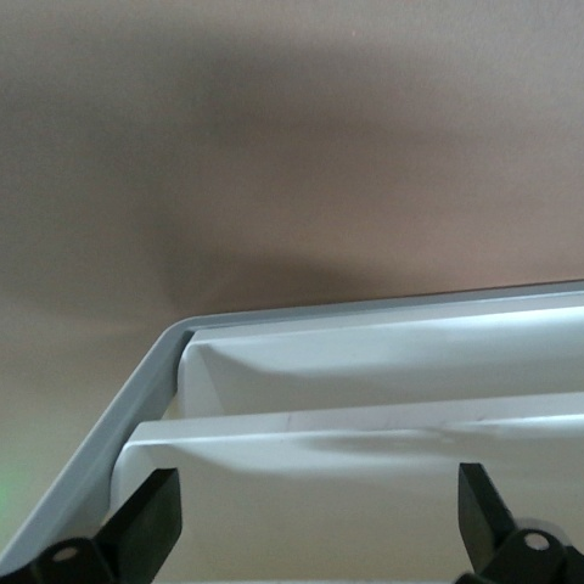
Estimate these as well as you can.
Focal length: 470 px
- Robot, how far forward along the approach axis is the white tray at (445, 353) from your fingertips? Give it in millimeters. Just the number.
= 73
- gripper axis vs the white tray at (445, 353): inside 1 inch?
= No
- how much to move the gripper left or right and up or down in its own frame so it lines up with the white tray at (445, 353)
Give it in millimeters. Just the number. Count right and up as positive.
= 57, 28
